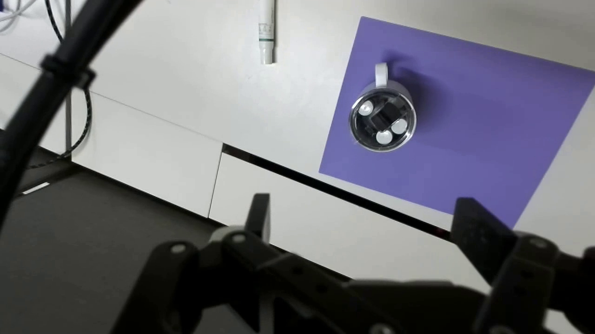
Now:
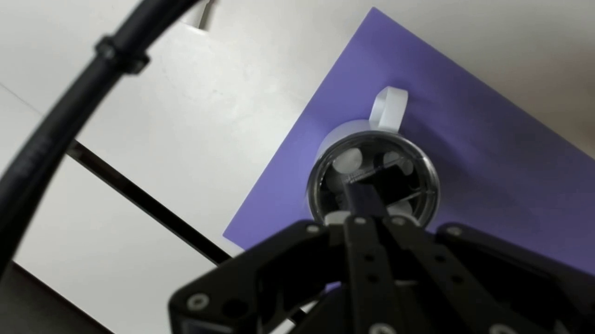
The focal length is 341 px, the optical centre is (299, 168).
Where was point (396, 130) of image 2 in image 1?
[385, 84]
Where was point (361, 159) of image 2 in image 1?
[372, 105]
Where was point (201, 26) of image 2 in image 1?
[272, 61]
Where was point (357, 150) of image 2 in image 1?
[368, 101]
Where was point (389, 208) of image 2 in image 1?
[394, 125]
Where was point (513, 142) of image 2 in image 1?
[472, 64]
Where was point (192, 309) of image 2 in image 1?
on the gripper
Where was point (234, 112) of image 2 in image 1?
[303, 101]
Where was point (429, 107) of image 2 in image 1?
[413, 61]
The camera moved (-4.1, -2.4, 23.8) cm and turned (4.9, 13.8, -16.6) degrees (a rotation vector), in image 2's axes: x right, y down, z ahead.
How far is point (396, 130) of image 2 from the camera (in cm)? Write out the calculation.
Match in image 1: (385, 84)
Lens distortion: small
Without the rotation = (385, 84) rotated by (-4.9, -13.8, 16.6) degrees = (317, 132)
Parallax in x = 317 - 396 = -79 px
Pixels from centre = 317 - 299 = 18 px
Depth = (focal length · move right - pixels from centre · move ahead) / parallax = (341 · (-4.1) - 18 · 23.8) / (-79) = (-1398.1 - 428.4) / (-79) = -1826.5 / (-79) = 23.1 cm
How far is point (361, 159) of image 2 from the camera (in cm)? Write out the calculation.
Match in image 1: (372, 105)
Lens distortion: small
Without the rotation = (372, 105) rotated by (-4.9, -13.8, 16.6) degrees = (300, 147)
Parallax in x = 300 - 361 = -61 px
Pixels from centre = 300 - 299 = 1 px
Depth = (focal length · move right - pixels from centre · move ahead) / parallax = (341 · (-4.1) - 1 · 23.8) / (-61) = (-1398.1 - 23.8) / (-61) = -1421.9 / (-61) = 23.3 cm
